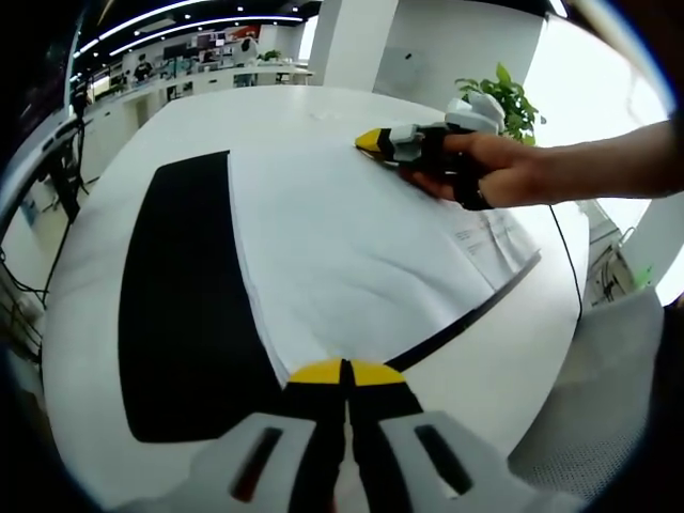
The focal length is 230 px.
Let me know the depth of the spot at (462, 109).

roughly 0.19 meters

Let me know the depth of the page at pixel (353, 246).

roughly 0.18 meters

Let me know the depth of the spot at (261, 437).

roughly 0.05 meters

Let me know the depth of the spot at (473, 268).

roughly 0.19 meters

Let me know the depth of the spot at (490, 325).

roughly 0.16 meters

Let me know the depth of the spot at (311, 313).

roughly 0.14 meters

